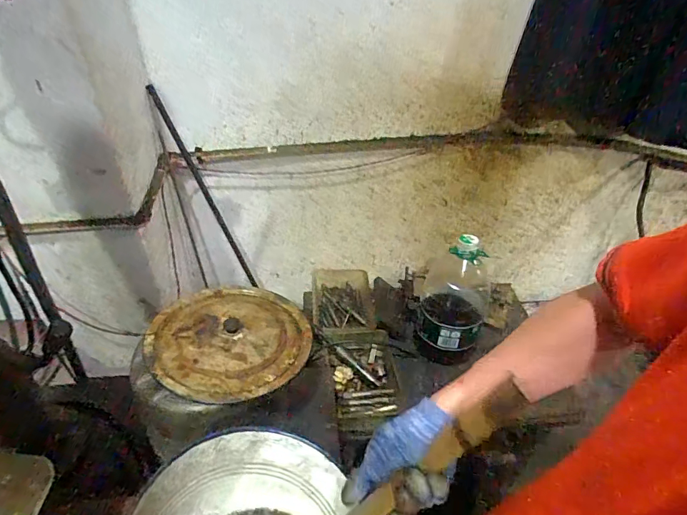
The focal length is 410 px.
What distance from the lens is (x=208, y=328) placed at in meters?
0.66

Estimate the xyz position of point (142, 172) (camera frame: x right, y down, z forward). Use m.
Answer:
(-0.461, -0.194, 0.949)

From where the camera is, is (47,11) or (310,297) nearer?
(47,11)

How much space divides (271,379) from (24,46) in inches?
26.94

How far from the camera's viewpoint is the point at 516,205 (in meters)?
1.39

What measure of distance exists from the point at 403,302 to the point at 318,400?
0.40 m

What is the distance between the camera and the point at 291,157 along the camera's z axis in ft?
3.71

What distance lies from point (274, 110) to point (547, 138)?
80.1cm

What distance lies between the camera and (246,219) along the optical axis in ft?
4.17

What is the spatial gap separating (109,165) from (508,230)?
47.87 inches

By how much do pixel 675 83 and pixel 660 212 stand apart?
21.11 inches

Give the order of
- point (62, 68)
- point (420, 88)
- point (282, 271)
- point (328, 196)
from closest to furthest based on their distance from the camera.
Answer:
point (62, 68), point (420, 88), point (328, 196), point (282, 271)

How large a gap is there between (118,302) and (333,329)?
0.57 meters

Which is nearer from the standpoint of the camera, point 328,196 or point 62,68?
point 62,68

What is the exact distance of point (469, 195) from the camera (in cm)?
134.9

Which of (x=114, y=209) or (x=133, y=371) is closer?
(x=133, y=371)

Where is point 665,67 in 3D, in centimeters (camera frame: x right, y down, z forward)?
(80.5, -47.6, 103.5)

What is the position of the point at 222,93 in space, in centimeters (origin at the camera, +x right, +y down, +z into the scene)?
(-30.1, -40.7, 102.8)

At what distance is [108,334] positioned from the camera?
1127 millimetres

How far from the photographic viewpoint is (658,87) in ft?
3.55

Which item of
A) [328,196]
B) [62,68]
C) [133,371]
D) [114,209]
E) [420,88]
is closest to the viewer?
[133,371]

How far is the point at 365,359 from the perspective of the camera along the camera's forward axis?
3.615 ft

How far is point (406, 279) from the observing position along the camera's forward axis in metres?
1.27
